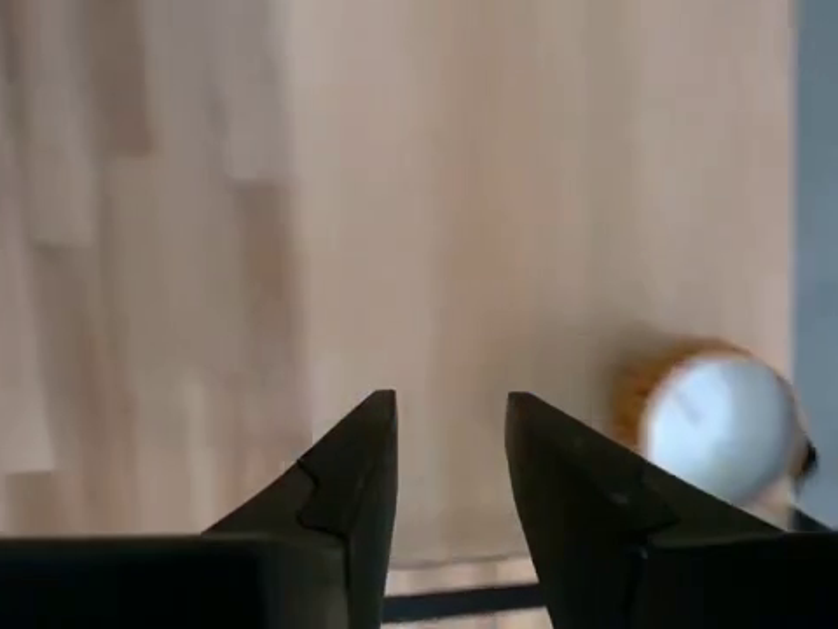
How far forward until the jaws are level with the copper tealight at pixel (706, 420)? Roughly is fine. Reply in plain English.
About 76 millimetres along the axis.
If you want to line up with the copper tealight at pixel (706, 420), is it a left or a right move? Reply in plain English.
Right, judging by the image.
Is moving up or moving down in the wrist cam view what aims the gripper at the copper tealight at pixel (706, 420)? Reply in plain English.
Direction: down.
